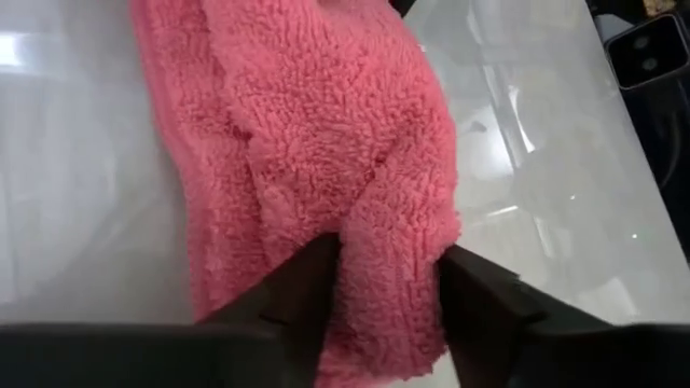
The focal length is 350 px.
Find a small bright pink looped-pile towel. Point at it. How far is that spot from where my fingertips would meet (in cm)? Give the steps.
Where the fingertips would meet: pixel (380, 258), depth ≈ 11.0 cm
Small bright pink looped-pile towel: pixel (305, 123), depth ≈ 10.1 cm
Forward = object depth − fingertip depth = 10.1 − 11.0 = -0.9 cm
Right of the fingertips ≈ -2.2 cm
Down from the fingertips ≈ -4.1 cm
Straight-line distance = √(forward² + right² + down²) = √((-0.9)² + (-2.2)² + (-4.1)²) = 4.7 cm
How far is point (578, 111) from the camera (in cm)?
22.1
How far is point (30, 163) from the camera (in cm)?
8.8
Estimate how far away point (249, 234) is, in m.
0.101
